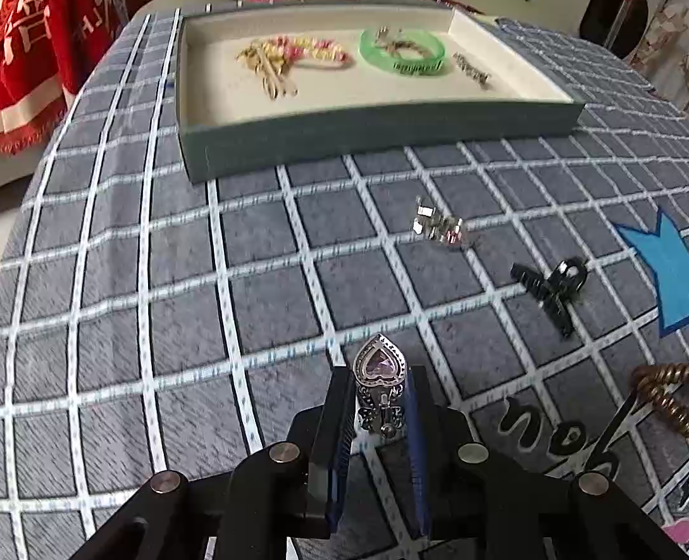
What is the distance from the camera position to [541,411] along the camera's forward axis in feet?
0.468

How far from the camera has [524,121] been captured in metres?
0.240

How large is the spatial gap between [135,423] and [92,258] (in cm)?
9.0

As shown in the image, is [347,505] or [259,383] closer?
[347,505]

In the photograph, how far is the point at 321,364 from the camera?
15.0 centimetres

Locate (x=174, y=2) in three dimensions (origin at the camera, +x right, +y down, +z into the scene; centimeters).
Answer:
(-33.0, -50.9, 54.0)

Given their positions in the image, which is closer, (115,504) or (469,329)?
(115,504)

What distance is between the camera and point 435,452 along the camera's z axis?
0.260 ft

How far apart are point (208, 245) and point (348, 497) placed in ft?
0.415

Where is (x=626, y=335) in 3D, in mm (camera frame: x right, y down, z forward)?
(148, 30, 167)

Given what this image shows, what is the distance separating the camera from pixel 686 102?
133.6 centimetres

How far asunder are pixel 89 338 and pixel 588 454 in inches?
8.83

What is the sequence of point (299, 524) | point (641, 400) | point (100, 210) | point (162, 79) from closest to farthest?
1. point (299, 524)
2. point (641, 400)
3. point (100, 210)
4. point (162, 79)

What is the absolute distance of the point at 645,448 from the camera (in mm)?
131

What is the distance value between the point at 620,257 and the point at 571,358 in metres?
0.093

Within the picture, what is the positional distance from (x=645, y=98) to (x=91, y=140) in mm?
644

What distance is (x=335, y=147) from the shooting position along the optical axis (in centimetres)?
21.2

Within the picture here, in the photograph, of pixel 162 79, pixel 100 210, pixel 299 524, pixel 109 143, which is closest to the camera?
pixel 299 524

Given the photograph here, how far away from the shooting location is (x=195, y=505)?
0.223 feet

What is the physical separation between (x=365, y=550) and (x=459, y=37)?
1.480 ft

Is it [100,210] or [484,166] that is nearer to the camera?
[100,210]

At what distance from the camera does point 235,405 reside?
0.139 meters

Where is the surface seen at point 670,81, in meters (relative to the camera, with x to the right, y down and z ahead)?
(1.798, -1.133, 1.395)
